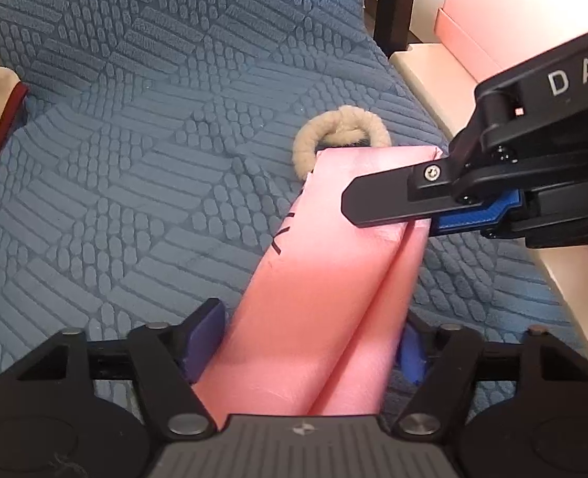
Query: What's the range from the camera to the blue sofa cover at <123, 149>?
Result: around 25.9 cm
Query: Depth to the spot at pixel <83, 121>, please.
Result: around 27.7 cm
